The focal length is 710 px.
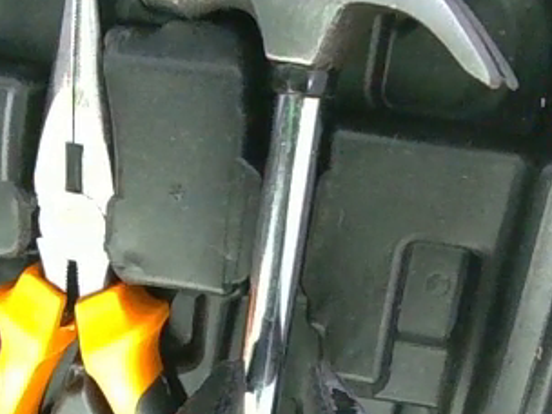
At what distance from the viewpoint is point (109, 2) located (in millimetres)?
147

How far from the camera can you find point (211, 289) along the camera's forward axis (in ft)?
0.49

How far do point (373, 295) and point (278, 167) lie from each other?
0.03 metres

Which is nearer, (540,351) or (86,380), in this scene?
(540,351)

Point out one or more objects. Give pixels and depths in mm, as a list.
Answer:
- hammer (280, 173): 140 mm
- open tool case (453, 264): 144 mm

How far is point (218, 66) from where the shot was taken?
140mm

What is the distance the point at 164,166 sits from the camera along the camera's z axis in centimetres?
14.6

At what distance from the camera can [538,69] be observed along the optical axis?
0.14 m

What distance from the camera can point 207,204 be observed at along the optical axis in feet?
0.48

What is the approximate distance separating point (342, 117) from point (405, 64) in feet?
0.07

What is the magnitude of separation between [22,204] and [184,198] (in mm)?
36

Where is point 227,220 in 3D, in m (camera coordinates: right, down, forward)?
(-0.010, 0.003, 0.146)

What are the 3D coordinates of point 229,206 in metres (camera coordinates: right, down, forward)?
(-0.009, 0.000, 0.146)

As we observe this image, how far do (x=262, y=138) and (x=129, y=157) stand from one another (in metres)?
0.03

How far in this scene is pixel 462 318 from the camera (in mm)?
144

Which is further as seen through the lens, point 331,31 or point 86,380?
point 86,380

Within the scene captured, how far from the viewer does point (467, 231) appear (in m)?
0.14
